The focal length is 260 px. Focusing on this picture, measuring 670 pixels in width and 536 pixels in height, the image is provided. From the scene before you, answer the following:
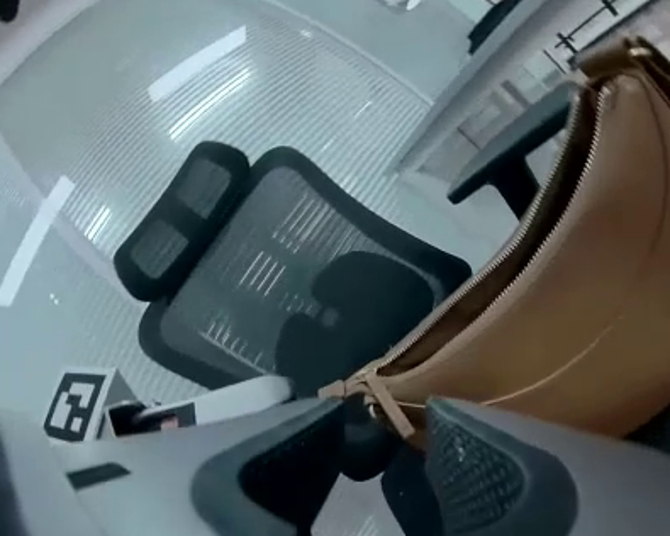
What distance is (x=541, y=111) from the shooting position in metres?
0.202

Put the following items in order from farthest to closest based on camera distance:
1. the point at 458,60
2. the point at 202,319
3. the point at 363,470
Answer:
the point at 458,60 > the point at 202,319 > the point at 363,470

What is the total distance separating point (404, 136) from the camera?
80.2 cm

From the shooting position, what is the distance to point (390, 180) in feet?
2.483

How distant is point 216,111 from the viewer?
0.695 m

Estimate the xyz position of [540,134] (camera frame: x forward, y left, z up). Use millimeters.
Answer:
(203, -214, 147)

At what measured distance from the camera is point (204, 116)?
0.686 meters

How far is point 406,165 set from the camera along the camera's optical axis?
2.206 feet

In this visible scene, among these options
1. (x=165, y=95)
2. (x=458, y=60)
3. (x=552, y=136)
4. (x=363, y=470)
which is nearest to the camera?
(x=552, y=136)

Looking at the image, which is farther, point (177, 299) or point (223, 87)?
point (223, 87)

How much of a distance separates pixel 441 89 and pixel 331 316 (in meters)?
1.047

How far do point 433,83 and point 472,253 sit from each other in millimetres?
746

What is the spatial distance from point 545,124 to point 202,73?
971 mm

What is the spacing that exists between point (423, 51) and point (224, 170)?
1.073m

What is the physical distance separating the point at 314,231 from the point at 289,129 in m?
0.411

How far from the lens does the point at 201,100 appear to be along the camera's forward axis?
69.2cm

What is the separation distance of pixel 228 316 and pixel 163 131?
1.958ft

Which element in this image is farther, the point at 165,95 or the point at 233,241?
the point at 165,95

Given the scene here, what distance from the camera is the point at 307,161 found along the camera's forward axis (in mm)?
555

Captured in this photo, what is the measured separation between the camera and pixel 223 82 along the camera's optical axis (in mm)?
715

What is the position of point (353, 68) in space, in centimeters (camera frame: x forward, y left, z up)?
(82.0, -4.4, 74.3)

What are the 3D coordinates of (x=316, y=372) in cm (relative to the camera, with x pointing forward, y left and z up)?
(44.7, 3.7, -18.7)

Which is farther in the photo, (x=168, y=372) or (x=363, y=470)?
(x=168, y=372)
